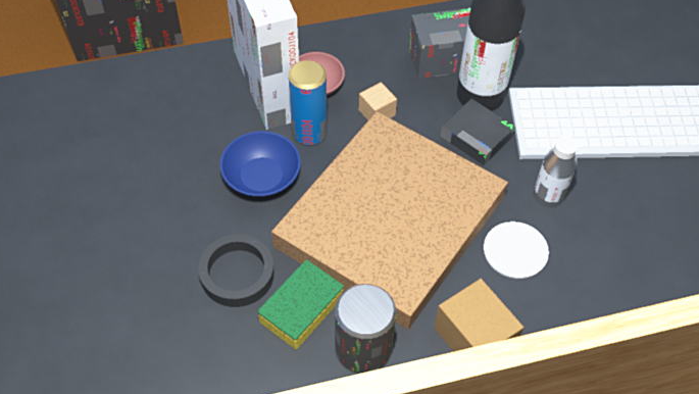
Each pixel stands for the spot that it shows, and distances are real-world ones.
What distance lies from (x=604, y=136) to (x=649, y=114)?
0.285 ft

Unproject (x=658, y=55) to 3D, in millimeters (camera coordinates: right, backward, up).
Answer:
(504, -1479, 230)

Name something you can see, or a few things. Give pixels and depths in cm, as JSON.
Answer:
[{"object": "box", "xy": [477, 132], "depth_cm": 134.9}, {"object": "coaster", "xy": [515, 250], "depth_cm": 126.2}, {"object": "cube", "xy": [378, 102], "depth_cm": 136.1}]

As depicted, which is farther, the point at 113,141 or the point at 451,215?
the point at 113,141

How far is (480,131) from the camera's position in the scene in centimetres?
135.0

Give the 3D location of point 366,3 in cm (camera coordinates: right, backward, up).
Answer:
(5.5, -286.0, 60.6)

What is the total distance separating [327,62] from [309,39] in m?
0.072

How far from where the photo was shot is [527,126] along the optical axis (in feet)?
4.496

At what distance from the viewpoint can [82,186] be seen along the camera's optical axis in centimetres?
131.7

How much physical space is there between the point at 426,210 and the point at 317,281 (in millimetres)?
183

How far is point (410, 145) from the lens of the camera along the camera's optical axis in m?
1.317

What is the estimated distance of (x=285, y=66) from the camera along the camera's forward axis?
1283mm

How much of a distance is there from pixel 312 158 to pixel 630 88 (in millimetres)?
511

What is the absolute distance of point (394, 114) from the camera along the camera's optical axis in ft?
4.579

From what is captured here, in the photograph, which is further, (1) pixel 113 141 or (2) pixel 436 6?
(2) pixel 436 6

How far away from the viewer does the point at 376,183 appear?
1278mm

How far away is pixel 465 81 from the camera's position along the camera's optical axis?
1371 millimetres
